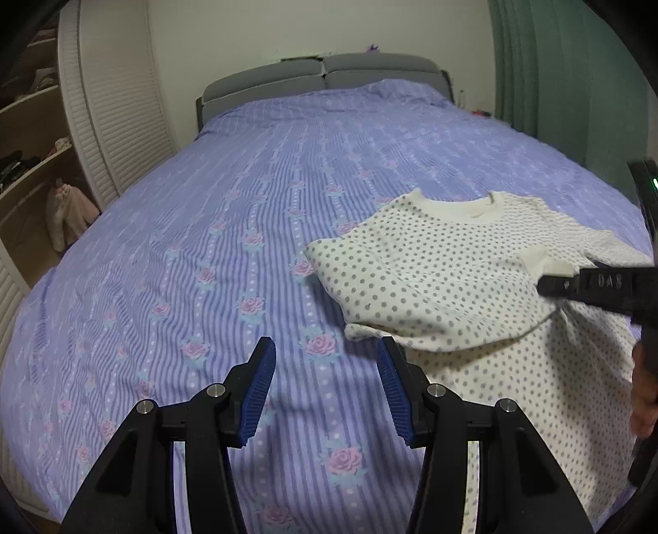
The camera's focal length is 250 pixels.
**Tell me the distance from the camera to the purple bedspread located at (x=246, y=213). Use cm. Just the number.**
31.8

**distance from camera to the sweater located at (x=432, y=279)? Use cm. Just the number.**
19.9

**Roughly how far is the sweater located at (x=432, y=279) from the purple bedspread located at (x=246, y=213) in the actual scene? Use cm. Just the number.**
24.3

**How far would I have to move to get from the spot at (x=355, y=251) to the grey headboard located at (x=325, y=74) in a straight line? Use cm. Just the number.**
184.3

